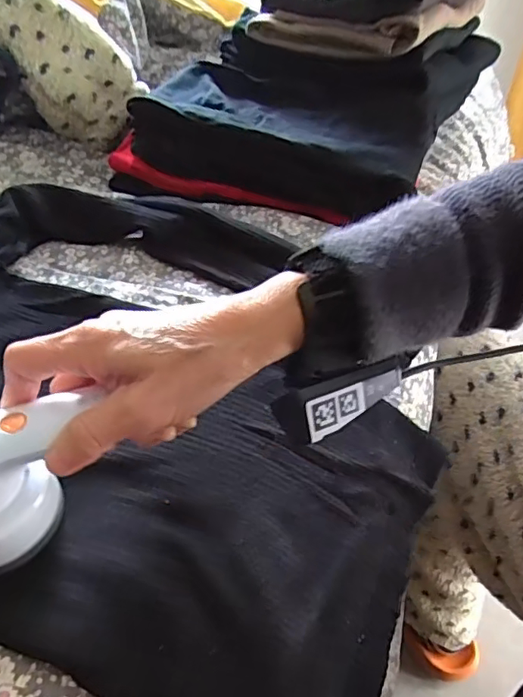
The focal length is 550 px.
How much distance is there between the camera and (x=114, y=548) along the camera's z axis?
11.53 inches

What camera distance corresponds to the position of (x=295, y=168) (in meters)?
0.564

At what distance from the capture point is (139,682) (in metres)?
0.236

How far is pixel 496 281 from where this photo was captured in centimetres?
28.7

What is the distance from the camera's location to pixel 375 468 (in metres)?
0.368

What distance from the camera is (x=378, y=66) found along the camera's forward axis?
65.0 cm

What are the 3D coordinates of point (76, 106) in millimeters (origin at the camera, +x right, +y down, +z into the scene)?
(-200, -256, 644)

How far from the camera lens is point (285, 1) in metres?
0.678

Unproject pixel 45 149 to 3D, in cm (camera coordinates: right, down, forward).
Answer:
(-24.5, -22.0, 67.2)

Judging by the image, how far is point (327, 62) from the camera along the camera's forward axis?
66.7 cm

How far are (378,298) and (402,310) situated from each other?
0.016 m

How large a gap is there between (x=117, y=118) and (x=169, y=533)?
1.694 feet

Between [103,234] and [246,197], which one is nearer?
[103,234]

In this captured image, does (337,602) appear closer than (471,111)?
Yes

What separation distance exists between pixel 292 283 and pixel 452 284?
0.081 meters

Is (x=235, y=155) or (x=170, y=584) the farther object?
(x=235, y=155)

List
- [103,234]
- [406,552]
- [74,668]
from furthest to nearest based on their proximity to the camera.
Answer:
[103,234], [406,552], [74,668]

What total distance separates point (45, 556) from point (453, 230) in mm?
273

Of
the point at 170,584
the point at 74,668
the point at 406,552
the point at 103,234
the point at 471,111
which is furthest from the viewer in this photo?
the point at 471,111

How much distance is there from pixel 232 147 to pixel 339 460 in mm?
350

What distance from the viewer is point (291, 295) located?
0.270 metres

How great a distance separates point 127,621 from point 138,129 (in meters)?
0.493

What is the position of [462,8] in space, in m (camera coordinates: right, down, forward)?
(0.236, -0.390, 0.709)
